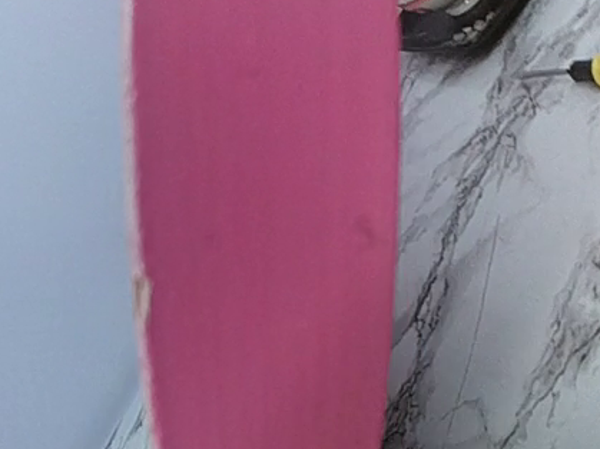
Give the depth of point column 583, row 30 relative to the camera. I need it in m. 0.274 m
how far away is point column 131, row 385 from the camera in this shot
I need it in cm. 67.8 cm
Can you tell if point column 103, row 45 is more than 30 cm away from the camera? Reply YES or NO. YES
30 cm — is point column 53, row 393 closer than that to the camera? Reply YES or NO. NO
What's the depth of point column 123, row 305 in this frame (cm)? 65.1 cm
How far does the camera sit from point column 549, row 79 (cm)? 28.4 cm
